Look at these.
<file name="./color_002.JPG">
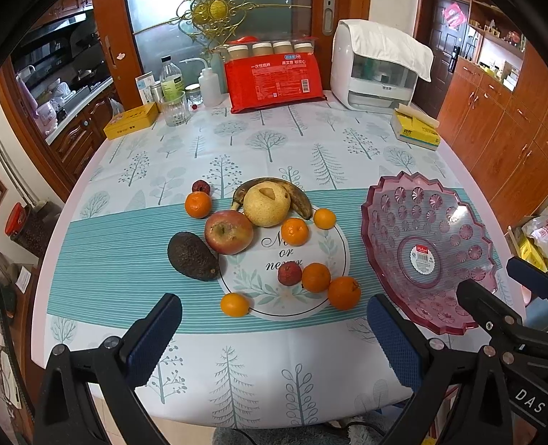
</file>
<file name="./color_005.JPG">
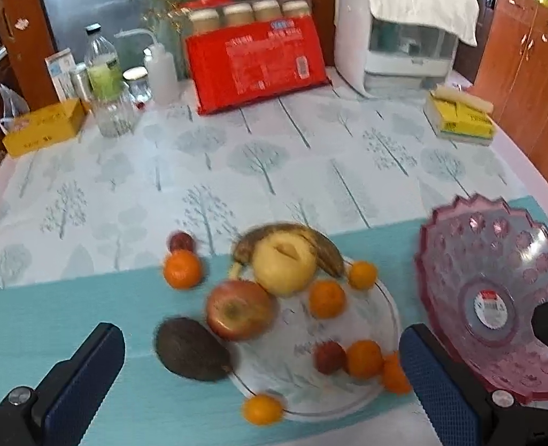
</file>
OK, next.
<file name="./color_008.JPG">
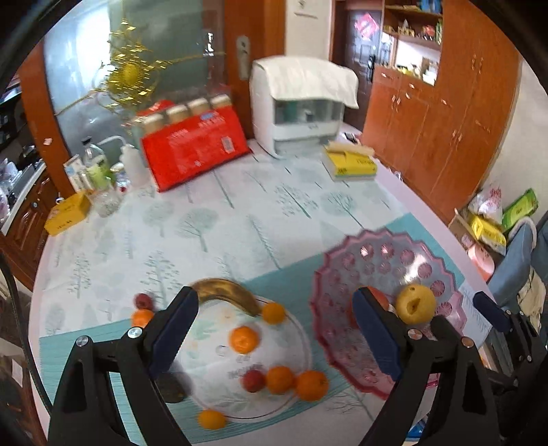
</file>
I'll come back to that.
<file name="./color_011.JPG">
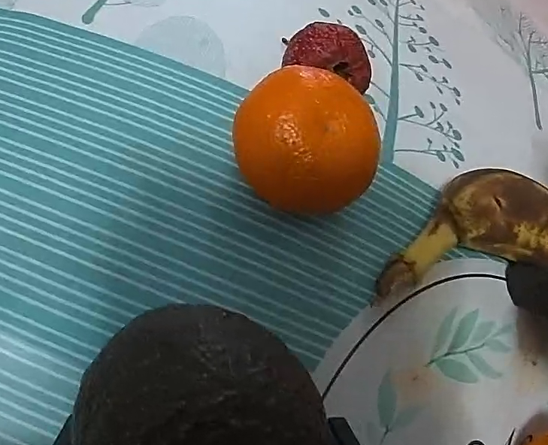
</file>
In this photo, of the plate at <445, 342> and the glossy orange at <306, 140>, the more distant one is the plate.
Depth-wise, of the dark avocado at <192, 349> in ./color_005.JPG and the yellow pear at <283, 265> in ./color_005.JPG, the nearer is the dark avocado.
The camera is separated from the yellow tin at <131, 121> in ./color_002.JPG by 533 millimetres.
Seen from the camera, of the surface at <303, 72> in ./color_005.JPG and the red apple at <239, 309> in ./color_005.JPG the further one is the surface at <303, 72> in ./color_005.JPG.
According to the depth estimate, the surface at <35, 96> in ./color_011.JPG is 138 millimetres from the camera.
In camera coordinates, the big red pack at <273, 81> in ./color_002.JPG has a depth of 518 millimetres.
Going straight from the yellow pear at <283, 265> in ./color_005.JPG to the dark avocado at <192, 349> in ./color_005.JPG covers 120 millimetres.
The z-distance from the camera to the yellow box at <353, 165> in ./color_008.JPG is 498 millimetres.
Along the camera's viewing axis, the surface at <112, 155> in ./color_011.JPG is 139 millimetres out.
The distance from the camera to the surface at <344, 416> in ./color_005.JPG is 276 millimetres.
